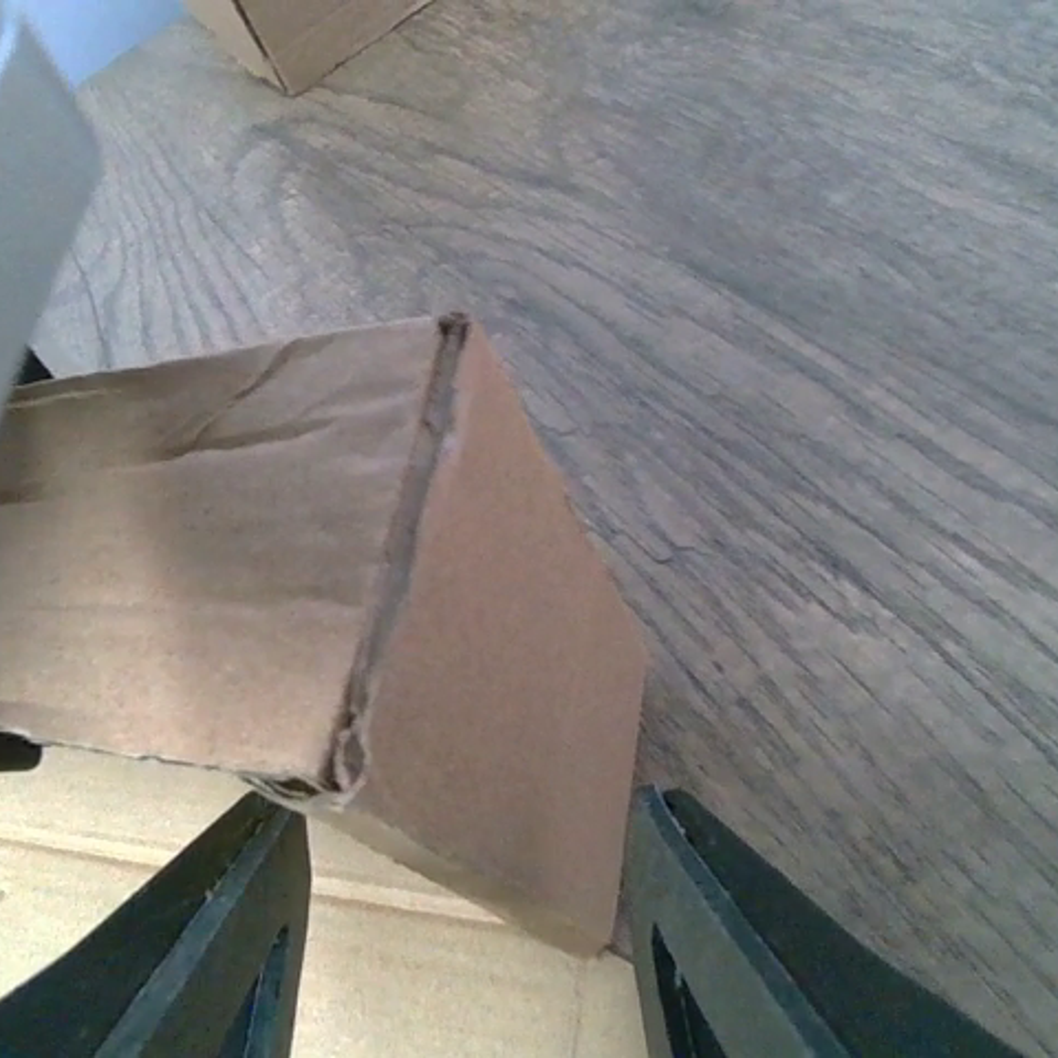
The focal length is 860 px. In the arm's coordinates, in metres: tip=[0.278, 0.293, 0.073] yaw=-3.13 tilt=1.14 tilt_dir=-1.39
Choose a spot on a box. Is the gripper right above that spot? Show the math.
Box: pixel (303, 567)
Going straight down, the gripper lands at: (466, 839)
Error right in the picture ≈ -0.003 m
Error up in the picture ≈ 0.015 m
Picture right, in the arm's axes = (cos(yaw), sin(yaw)) = (cos(-3.13), sin(-3.13)) = (-1.000, -0.012)
Picture up, in the arm's axes = (-sin(yaw), cos(yaw)) = (0.012, -1.000)
Move = error right * picture right + error up * picture up = -0.003 * (-1.000, -0.012) + 0.015 * (0.012, -1.000) = (0.003, -0.015) m
Target = tip + move = (0.278, 0.293) + (0.003, -0.015) = (0.281, 0.278) m
Distance to move = sqrt(0.003^2 + (-0.015)^2) = 0.015 m
Lined up (within 0.02 m)? 0.015 < 0.02, so yes
